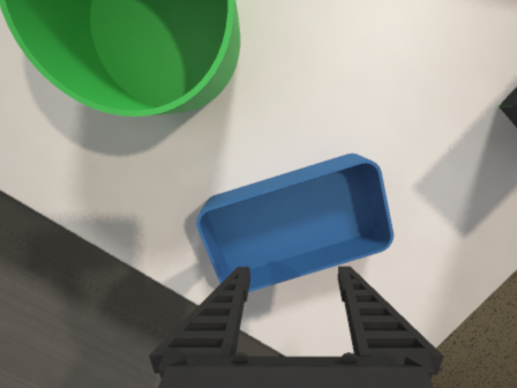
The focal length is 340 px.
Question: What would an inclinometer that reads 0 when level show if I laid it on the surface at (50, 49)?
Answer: about 90 deg

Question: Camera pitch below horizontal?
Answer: about 76 deg

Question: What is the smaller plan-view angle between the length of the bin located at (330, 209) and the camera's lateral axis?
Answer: about 18 deg

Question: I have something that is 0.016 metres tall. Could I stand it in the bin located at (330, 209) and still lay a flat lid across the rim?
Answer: yes

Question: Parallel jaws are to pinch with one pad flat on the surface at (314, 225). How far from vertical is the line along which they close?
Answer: about 0 deg

